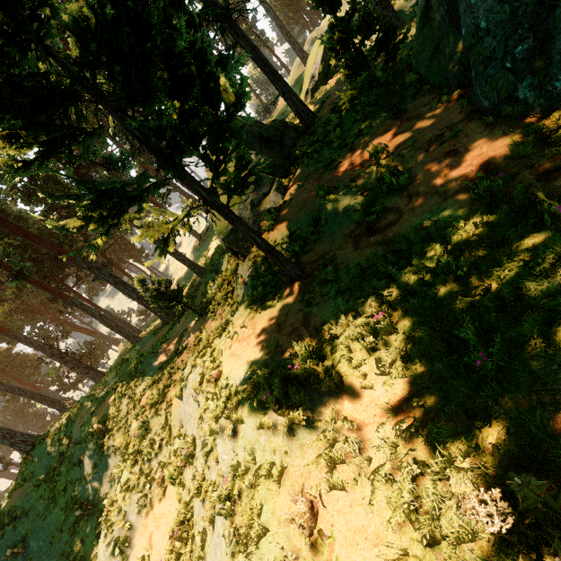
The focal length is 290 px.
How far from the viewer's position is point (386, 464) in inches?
121

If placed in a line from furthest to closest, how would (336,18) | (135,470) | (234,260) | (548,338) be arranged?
(234,260), (135,470), (336,18), (548,338)

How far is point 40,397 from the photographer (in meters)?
27.1

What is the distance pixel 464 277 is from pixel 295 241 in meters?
4.86

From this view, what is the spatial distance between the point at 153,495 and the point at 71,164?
9731mm

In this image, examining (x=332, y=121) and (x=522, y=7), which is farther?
(x=332, y=121)

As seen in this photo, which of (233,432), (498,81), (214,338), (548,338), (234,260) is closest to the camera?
(548,338)

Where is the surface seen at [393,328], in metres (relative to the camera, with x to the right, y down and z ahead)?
(1.69, 0.72, 4.30)

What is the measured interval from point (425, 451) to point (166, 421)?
31.7 feet

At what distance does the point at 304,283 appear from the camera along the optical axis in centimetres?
710

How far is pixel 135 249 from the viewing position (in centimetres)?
6120

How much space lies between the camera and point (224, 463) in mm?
4522

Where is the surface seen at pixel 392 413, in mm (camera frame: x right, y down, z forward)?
(1369, 1620, 3505)

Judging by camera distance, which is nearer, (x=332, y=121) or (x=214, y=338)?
(x=214, y=338)

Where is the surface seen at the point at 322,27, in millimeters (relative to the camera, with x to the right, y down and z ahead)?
(5498, -32974, 37337)

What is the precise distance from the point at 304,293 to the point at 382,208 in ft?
8.55

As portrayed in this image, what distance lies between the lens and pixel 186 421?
9.06 m

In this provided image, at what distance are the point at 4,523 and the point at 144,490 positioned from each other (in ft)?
36.7

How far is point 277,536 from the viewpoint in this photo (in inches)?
130

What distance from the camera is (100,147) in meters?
35.9

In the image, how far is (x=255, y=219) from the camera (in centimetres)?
979

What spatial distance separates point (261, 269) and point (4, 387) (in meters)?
31.2

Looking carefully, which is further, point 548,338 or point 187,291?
point 187,291
